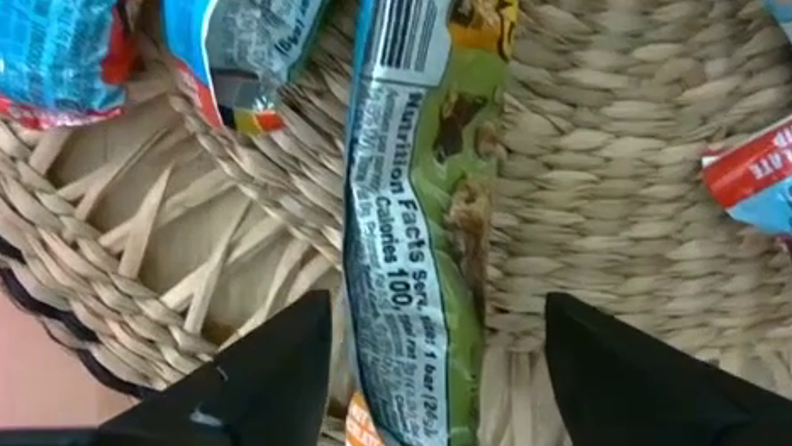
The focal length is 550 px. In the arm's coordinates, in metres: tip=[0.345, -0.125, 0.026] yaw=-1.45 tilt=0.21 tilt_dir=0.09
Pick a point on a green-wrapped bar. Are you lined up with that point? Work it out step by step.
Green-wrapped bar: at (414, 199)
Where the gripper would land: (438, 314)
Error right in the picture ≈ -0.005 m
Error up in the picture ≈ 0.025 m
Picture right, in the arm's axes = (cos(yaw), sin(yaw)) = (cos(-1.45), sin(-1.45)) = (0.121, -0.993)
Picture up, in the arm's axes = (-sin(yaw), cos(yaw)) = (0.993, 0.121)
Move = error right × picture right + error up × picture up = -0.005 × (0.121, -0.993) + 0.025 × (0.993, 0.121) = (0.024, 0.008) m
Target = tip + move = (0.345, -0.125) + (0.024, 0.008) = (0.369, -0.117) m
Length of the move = √(0.024² + 0.008²) = 0.025 m
Lined up (within 0.02 m)? 0.025 ≥ 0.02, so no
